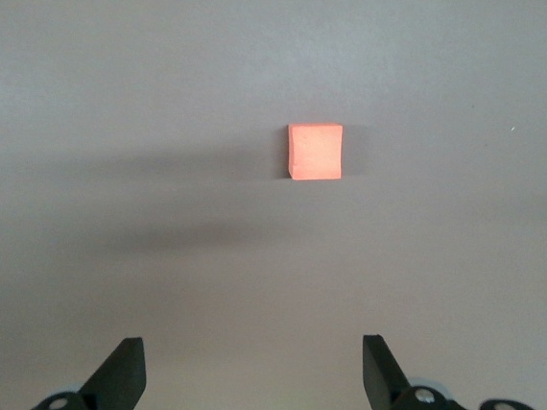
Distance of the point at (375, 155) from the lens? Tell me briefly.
About 48.5 cm from the camera.
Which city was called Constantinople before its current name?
Istanbul was formerly called Constantinople.
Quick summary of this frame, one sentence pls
A small orange block sits alone on a plain grey surface, with two black gripper fingers at the bottom edge of the view.
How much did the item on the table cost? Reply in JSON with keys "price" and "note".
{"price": null, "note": "can't tell the cost from a photo"}
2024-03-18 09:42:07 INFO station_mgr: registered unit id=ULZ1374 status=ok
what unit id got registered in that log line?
ULZ1374
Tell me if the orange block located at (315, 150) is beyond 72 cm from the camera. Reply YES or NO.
NO
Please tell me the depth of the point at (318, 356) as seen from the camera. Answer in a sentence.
It's roughly 57.0 cm from the lens.
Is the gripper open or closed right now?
It's open, with its two fingers well apart.
